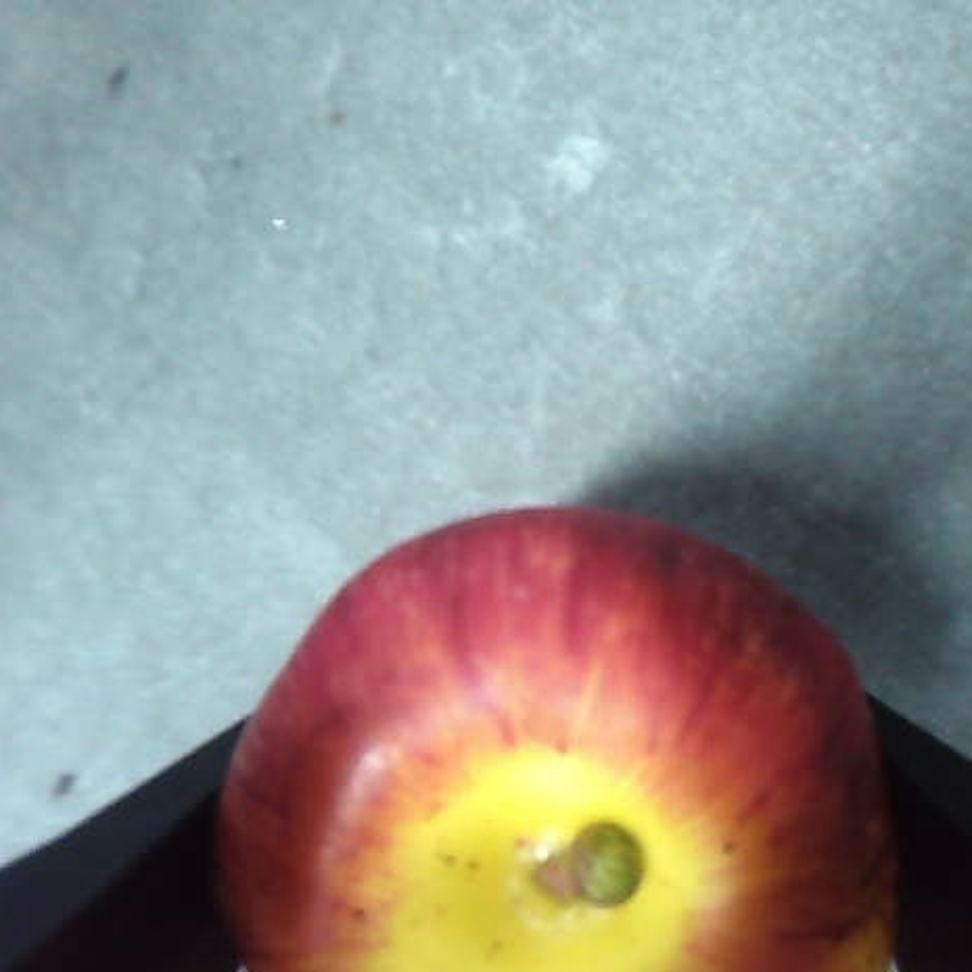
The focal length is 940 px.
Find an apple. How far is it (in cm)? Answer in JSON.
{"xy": [559, 764], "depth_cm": 7.7}
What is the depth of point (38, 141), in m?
0.167
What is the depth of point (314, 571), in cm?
15.5
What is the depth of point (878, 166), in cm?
14.4
